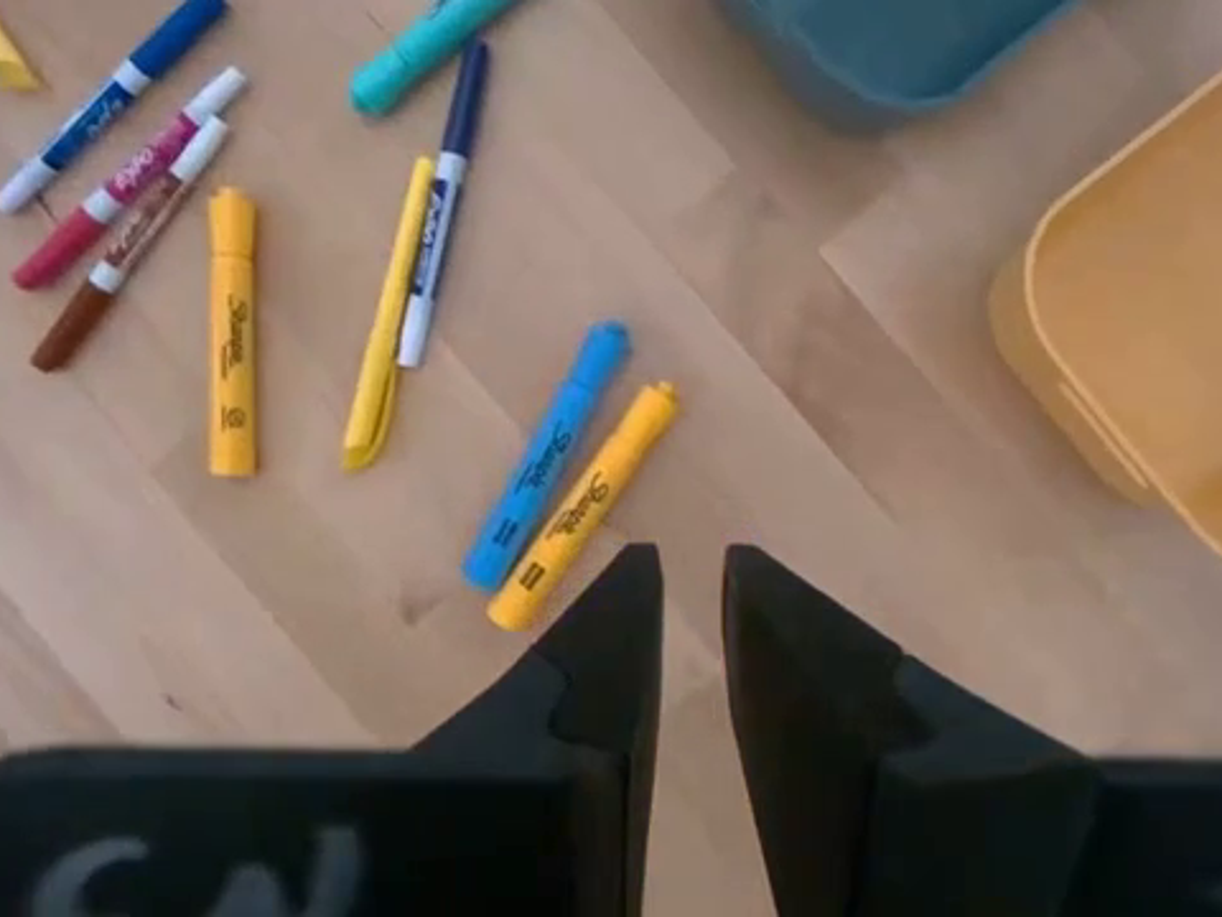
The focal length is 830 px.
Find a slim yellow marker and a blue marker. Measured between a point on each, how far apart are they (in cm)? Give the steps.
Slim yellow marker: at (230, 421), depth ≈ 34.4 cm
Blue marker: at (507, 531), depth ≈ 33.6 cm
Difference across the image ≈ 12.6 cm
Depth difference = 34.4 - 33.6 = 0.8 cm
Total distance = √(difference across the image² + depth difference²) = √(12.6² + 0.8²) = 12.6 cm
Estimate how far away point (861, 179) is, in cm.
33.1
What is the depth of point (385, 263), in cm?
35.1
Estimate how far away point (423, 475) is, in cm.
35.5
